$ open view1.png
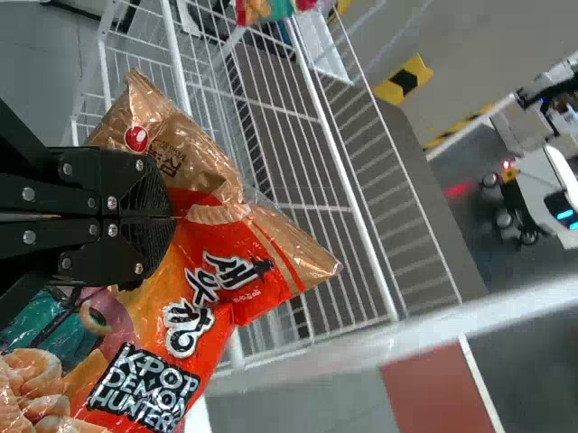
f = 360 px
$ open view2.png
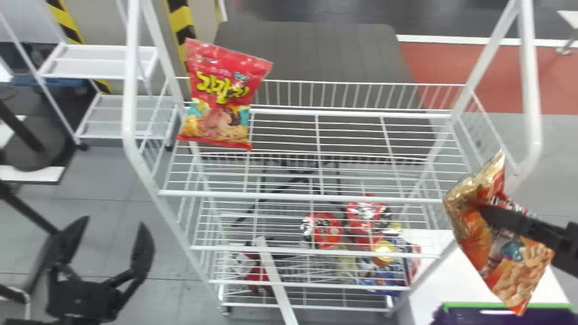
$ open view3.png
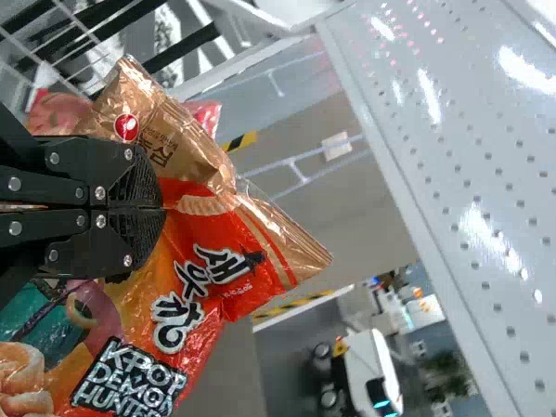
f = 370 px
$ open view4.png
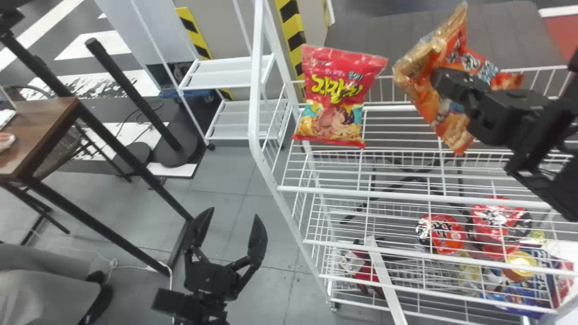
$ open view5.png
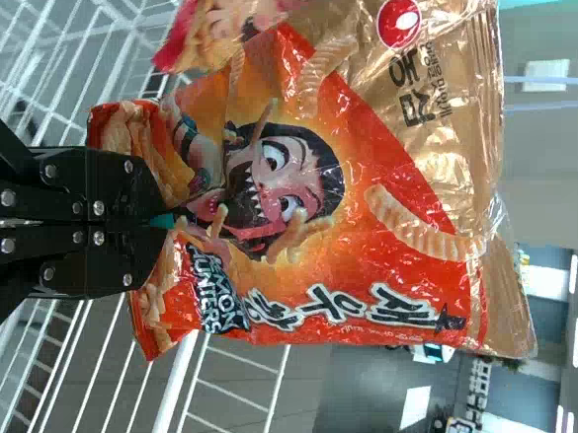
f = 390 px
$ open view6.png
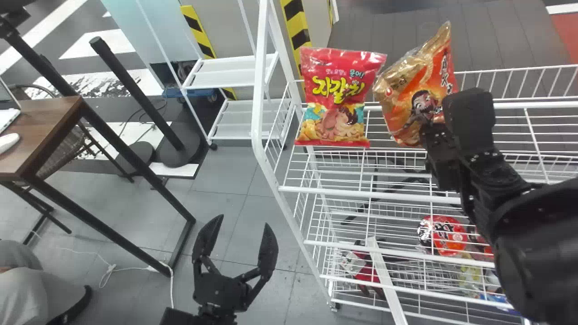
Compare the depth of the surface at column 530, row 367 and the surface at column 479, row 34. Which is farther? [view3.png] the surface at column 479, row 34
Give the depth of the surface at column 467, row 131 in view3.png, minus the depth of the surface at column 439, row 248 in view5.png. 18cm
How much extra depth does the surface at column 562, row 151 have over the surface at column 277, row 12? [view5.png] 91cm
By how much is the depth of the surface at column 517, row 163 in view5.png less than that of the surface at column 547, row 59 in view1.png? 49cm
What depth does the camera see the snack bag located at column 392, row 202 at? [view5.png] 12cm
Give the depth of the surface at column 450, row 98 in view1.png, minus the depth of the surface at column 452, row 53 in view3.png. 151cm
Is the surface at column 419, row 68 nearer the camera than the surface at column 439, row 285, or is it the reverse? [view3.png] the surface at column 439, row 285
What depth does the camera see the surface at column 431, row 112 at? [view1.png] 194cm
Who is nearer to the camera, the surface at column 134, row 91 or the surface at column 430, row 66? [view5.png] the surface at column 430, row 66
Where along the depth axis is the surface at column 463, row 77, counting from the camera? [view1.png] 171cm
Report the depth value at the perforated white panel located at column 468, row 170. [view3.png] 29cm
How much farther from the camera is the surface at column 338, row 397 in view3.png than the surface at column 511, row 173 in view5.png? 209cm
